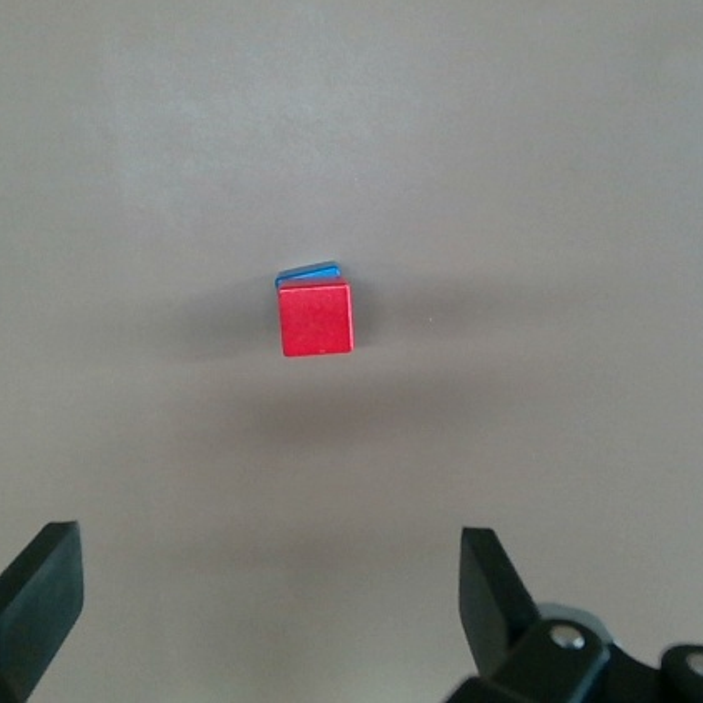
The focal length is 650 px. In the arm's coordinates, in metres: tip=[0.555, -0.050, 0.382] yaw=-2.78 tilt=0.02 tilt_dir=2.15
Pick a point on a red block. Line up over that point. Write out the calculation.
Red block: pixel (312, 307)
Spot straight below the gripper: (297, 336)
Error right in the image ~ 0.011 m
Error up in the image ~ 0.020 m
Image right, in the arm's axes = (cos(yaw), sin(yaw)) = (cos(-2.78), sin(-2.78)) = (-0.935, -0.354)
Image up, in the arm's axes = (-sin(yaw), cos(yaw)) = (0.354, -0.935)
Move = error right * image right + error up * image up = 0.011 * (-0.935, -0.354) + 0.020 * (0.354, -0.935) = (-0.003, -0.023) m
New position = tip + move = (0.555, -0.050) + (-0.003, -0.023) = (0.552, -0.073) m
Distance to move = sqrt((-0.003)**2 + (-0.023)**2) = 0.023 m
Lined up to begin with (within 0.02 m)? 0.023 >= 0.02, so no
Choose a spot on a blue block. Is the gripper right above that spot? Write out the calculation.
Blue block: pixel (327, 269)
Spot straight below the gripper: (297, 336)
Error right in the image ~ 0.023 m
Error up in the image ~ 0.043 m
Image right, in the arm's axes = (cos(yaw), sin(yaw)) = (cos(-2.78), sin(-2.78)) = (-0.935, -0.354)
Image up, in the arm's axes = (-sin(yaw), cos(yaw)) = (0.354, -0.935)
Move = error right * image right + error up * image up = 0.023 * (-0.935, -0.354) + 0.043 * (0.354, -0.935) = (-0.006, -0.048) m
New position = tip + move = (0.555, -0.050) + (-0.006, -0.048) = (0.549, -0.098) m
Distance to move = sqrt((-0.006)**2 + (-0.048)**2) = 0.048 m
Lined up (within 0.02 m)? 0.048 >= 0.02, so no
